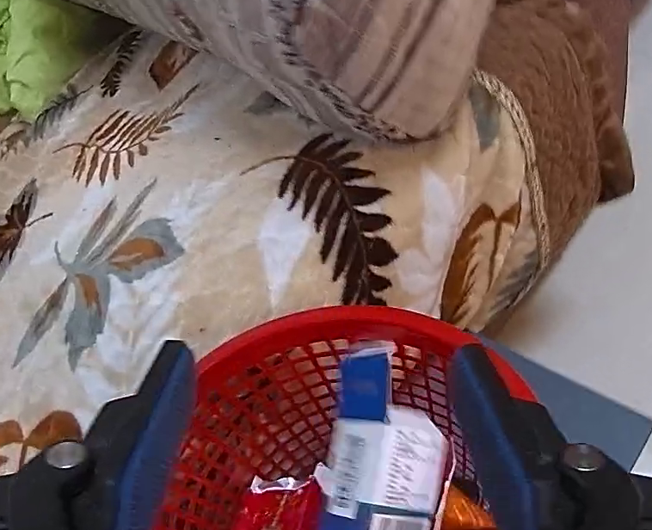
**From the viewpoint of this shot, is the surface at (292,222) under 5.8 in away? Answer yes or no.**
No.

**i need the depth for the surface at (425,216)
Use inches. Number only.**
13.4

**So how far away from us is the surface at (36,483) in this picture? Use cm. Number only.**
7.0

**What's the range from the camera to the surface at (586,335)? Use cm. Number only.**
64.9

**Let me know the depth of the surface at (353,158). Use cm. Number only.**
35.9

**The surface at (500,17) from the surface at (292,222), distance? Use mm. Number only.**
247

